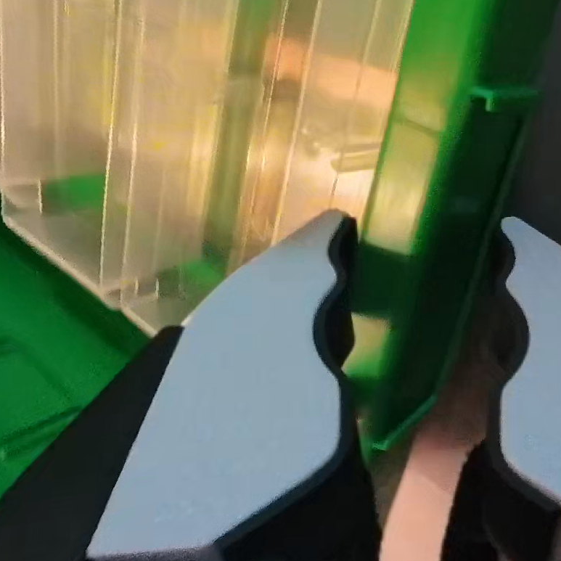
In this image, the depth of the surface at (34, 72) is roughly 21.1 centimeters.
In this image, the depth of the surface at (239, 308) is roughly 10.2 centimeters.
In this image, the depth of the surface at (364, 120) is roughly 15.1 centimeters.
